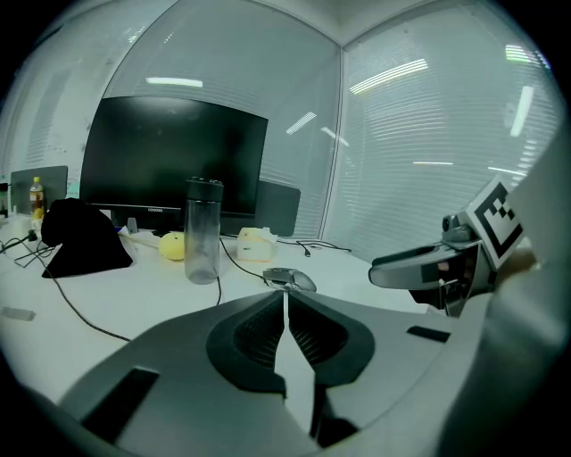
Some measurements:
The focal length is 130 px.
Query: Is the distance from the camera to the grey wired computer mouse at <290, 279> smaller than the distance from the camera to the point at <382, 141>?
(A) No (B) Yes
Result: B
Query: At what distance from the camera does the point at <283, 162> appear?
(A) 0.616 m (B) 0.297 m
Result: A
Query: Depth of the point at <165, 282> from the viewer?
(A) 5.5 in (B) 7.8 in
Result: B
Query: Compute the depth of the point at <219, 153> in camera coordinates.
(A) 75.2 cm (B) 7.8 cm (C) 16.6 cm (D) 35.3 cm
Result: D
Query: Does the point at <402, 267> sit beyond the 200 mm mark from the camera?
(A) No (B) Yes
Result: A
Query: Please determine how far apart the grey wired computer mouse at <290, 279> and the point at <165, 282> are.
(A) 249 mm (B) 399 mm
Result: A
